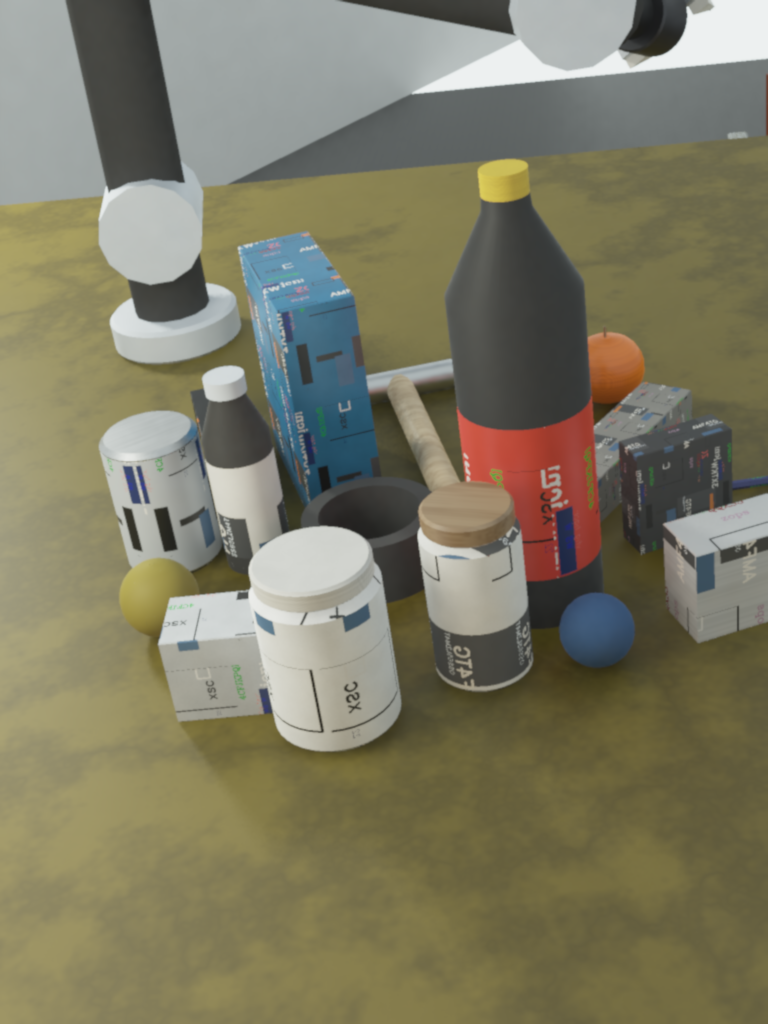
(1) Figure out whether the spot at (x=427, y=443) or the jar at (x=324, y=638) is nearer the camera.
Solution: jar at (x=324, y=638)
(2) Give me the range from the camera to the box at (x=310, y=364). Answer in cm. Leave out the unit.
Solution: 108.4
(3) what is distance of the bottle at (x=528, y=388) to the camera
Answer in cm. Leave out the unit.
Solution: 91.1
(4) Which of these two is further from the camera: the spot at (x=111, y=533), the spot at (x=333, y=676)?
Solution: spot at (x=111, y=533)
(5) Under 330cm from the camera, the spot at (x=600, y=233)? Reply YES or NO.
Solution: YES.
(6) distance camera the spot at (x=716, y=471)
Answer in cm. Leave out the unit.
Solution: 105.4
